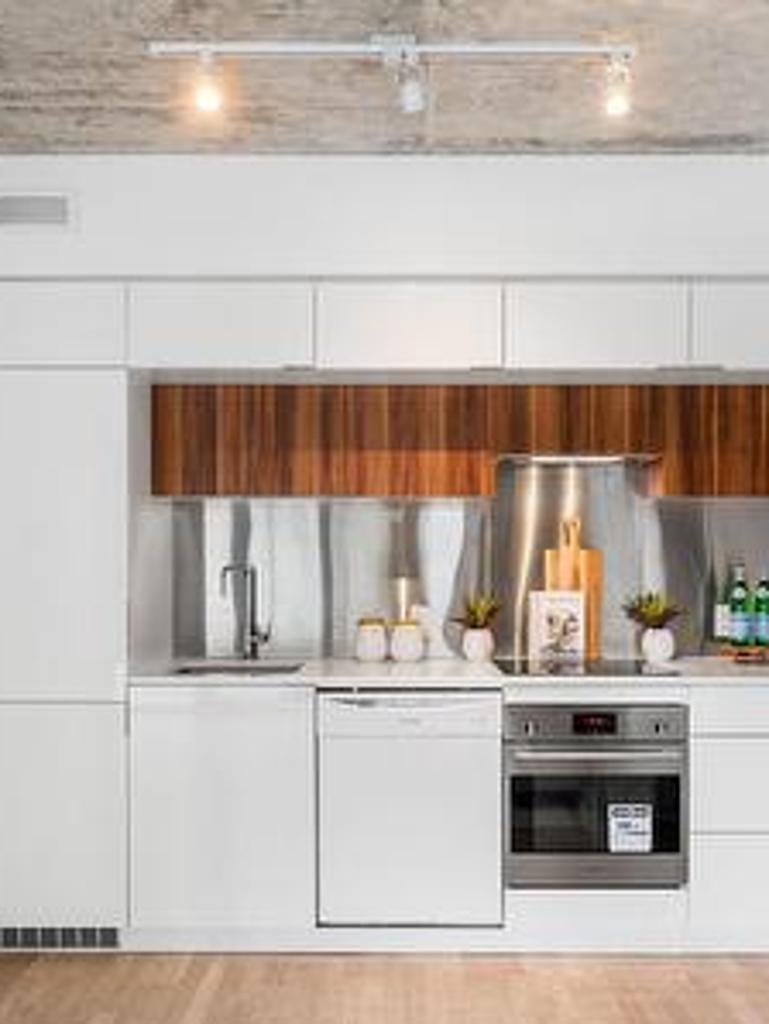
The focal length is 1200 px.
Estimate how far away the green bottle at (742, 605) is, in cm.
453.5
